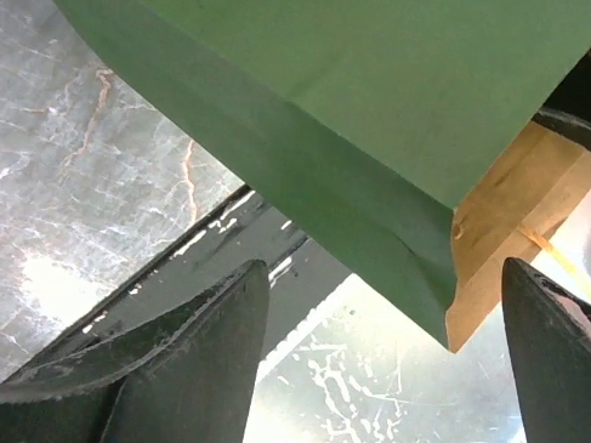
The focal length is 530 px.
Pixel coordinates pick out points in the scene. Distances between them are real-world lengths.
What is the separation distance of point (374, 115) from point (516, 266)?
2.09 inches

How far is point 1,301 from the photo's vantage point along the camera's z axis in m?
0.346

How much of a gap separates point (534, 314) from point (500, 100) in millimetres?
46

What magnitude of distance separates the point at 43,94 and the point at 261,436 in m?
0.301

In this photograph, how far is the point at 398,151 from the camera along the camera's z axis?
0.345ft

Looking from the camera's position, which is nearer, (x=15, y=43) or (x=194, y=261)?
(x=15, y=43)

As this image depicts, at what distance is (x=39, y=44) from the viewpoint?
12.62 inches

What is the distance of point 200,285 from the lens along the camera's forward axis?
15.60 inches

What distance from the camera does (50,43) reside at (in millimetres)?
323

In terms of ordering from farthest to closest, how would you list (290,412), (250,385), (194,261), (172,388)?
(290,412) > (194,261) > (250,385) > (172,388)

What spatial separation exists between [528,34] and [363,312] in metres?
0.379

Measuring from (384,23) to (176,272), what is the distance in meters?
0.298

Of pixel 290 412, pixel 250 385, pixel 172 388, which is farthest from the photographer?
pixel 290 412

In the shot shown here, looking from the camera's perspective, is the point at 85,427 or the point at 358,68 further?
the point at 358,68

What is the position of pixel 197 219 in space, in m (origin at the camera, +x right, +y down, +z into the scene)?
(-0.066, -0.002, 0.384)

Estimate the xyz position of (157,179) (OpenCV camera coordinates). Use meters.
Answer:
(-0.089, -0.028, 0.366)

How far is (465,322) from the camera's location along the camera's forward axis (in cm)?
19.5

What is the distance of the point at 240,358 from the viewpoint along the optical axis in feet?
0.399

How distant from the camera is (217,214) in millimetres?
390

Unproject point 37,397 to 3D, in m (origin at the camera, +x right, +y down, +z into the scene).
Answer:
(-0.026, 0.018, 0.060)

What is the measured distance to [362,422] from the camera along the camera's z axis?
49.4 centimetres

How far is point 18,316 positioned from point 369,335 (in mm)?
266

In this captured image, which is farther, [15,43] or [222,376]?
[15,43]
